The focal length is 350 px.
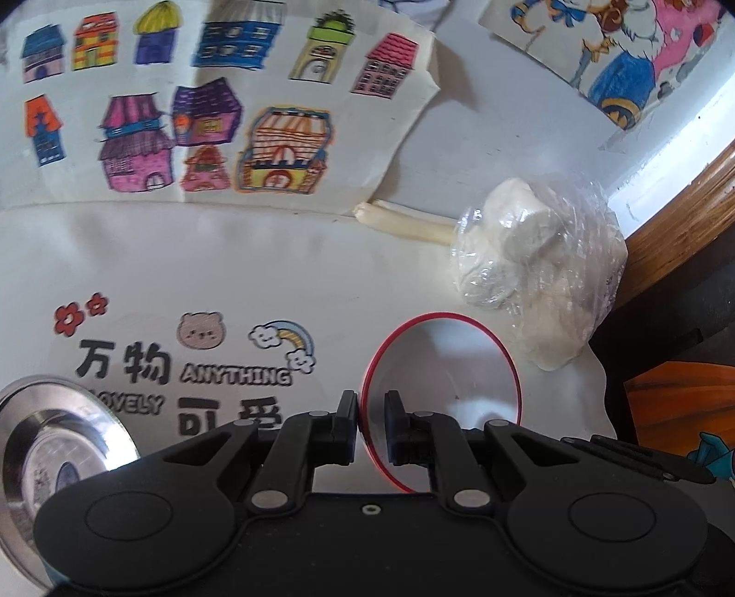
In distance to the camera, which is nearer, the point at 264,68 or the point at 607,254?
the point at 264,68

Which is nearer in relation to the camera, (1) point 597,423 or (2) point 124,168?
(2) point 124,168

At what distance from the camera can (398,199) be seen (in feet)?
1.219

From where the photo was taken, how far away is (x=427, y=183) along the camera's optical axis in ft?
1.172

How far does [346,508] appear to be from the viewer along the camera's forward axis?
54 mm

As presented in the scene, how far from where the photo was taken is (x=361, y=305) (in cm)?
32.3

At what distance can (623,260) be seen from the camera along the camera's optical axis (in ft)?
1.037

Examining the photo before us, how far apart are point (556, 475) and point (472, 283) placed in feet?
0.977

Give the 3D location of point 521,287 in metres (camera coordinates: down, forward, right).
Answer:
(-0.013, 0.336, 0.160)

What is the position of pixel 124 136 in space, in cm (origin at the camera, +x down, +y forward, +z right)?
(-14.5, 22.1, -21.1)

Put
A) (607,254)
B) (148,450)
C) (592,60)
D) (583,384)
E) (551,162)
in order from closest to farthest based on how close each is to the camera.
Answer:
(148,450) → (592,60) → (607,254) → (551,162) → (583,384)

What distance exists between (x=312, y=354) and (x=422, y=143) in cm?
22.1

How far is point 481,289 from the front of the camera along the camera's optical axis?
34.7 centimetres

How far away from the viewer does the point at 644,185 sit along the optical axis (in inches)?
13.69

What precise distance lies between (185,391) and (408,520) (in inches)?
9.05

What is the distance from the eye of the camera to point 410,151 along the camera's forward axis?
31.4 cm

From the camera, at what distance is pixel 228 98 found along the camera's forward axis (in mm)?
226

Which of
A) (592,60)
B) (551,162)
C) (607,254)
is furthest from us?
(551,162)

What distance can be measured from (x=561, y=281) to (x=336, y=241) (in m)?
0.229

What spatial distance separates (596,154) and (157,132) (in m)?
0.471

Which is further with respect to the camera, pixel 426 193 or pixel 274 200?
pixel 426 193

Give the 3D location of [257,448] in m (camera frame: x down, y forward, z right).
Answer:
(0.041, 0.085, -0.031)

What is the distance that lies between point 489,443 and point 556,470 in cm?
2.8
